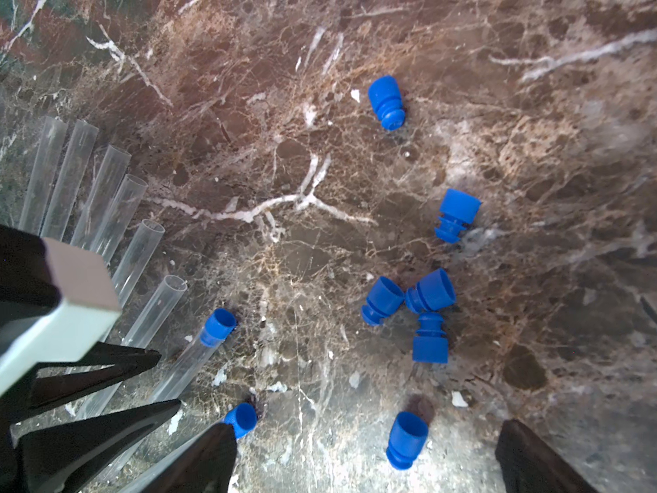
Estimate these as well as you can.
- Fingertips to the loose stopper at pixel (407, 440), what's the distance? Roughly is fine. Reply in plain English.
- Straight-line range from the fingertips to the loose stopper at pixel (407, 440): 0.04 meters.
